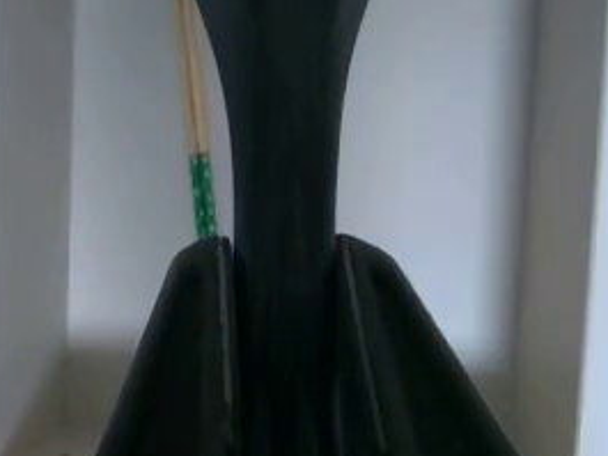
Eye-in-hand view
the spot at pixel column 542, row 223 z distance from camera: 490 mm
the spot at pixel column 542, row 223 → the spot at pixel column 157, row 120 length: 272 mm
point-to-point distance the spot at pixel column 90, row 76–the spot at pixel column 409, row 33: 227 mm
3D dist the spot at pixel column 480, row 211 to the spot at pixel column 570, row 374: 155 mm
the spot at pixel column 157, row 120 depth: 545 mm
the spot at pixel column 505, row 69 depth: 536 mm
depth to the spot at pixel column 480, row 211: 542 mm
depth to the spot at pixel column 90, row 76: 541 mm
